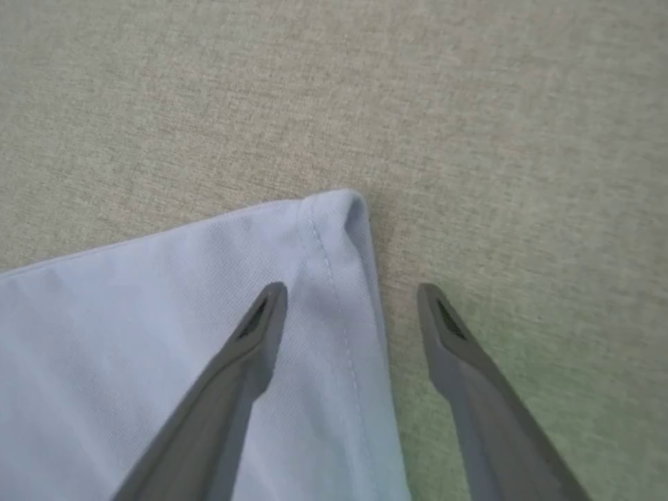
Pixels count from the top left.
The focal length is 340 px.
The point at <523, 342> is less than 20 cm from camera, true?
yep
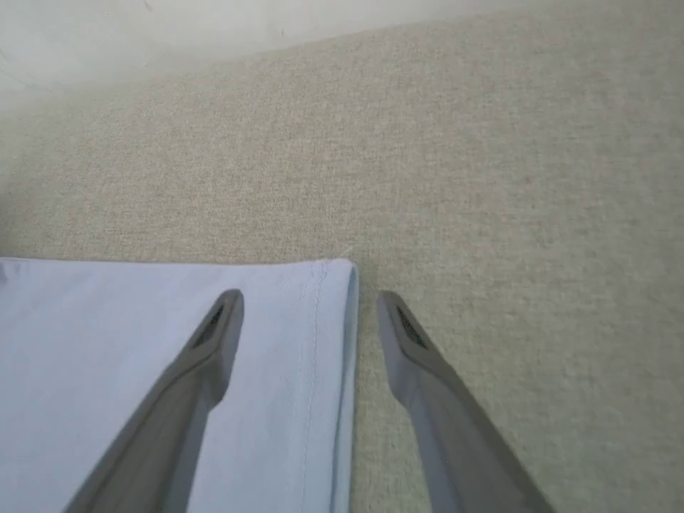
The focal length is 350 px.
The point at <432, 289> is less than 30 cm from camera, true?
yep
